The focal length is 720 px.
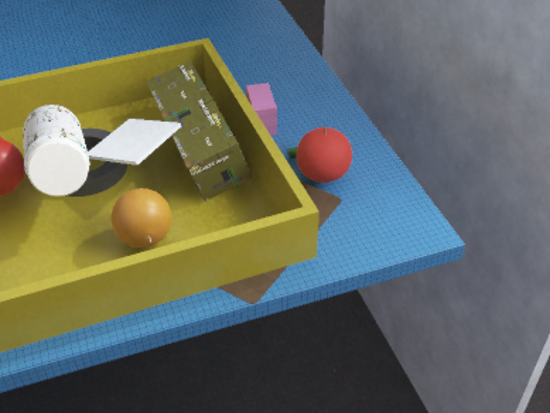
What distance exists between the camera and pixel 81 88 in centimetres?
102.6

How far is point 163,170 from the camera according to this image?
0.959 metres

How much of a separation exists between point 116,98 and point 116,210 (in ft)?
0.965

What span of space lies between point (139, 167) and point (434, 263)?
1.331 ft

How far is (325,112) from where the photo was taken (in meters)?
1.057

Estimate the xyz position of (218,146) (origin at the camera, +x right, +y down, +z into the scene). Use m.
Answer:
(-0.069, -0.073, 0.875)

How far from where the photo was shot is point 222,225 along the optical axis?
88.3 cm

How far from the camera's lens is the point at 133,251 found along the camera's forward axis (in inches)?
33.56

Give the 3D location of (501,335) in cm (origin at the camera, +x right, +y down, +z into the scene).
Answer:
(38.4, 22.0, 121.8)

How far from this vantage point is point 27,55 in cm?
117.3

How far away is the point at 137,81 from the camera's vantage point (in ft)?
3.457

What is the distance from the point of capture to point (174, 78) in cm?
98.7

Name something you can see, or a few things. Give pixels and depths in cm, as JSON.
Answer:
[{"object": "box", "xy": [200, 130], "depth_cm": 90.3}, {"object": "jar", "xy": [54, 150], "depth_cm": 79.2}]
